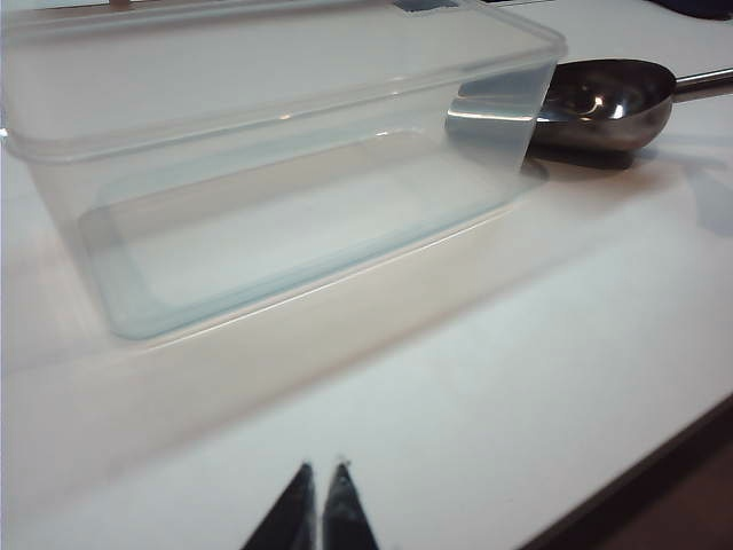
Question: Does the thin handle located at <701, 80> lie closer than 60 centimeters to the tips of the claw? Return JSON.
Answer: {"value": true}

